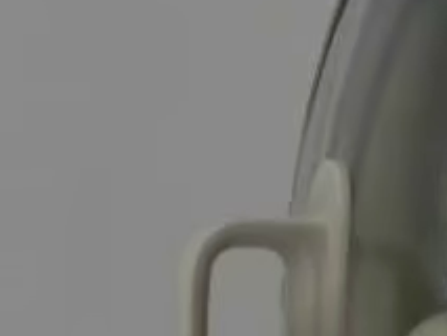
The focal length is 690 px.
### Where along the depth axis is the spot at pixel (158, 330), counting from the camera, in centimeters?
53.8cm

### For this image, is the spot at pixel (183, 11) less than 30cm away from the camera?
no

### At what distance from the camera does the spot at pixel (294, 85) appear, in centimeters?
57.8cm

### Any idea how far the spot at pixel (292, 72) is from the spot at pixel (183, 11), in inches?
4.0in

